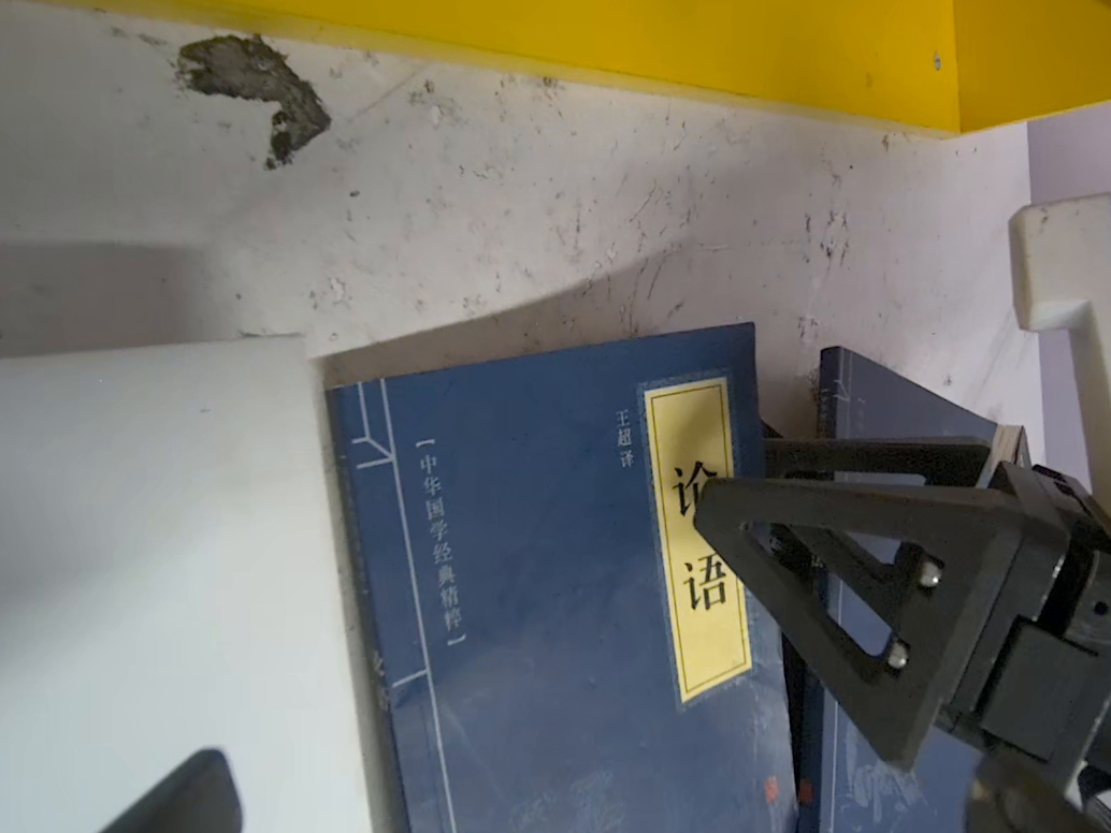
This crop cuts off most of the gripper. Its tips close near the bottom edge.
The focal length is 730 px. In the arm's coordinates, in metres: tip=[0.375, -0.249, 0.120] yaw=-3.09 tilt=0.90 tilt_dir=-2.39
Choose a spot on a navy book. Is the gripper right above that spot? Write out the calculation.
Navy book: at (575, 644)
Where the gripper would land: (342, 666)
Offset right in the image ≈ 0.070 m
Offset up in the image ≈ -0.010 m (measured in the arm's xy plane; from this camera angle, the point appears above the landing spot)
Image right, in the arm's axes = (cos(yaw), sin(yaw)) = (cos(-3.09), sin(-3.09)) = (-0.999, -0.052)
Image up, in the arm's axes = (-sin(yaw), cos(yaw)) = (0.052, -0.999)
Move = offset right × image right + offset up × image up = 0.070 × (-0.999, -0.052) + (-0.010) × (0.052, -0.999) = (-0.070, 0.006) m
Target = tip + move = (0.375, -0.249) + (-0.070, 0.006) = (0.305, -0.243) m
Distance to move = √((-0.070)² + 0.006²) = 0.070 m
Lined up (within 0.02 m)? 0.070 ≥ 0.02, so no
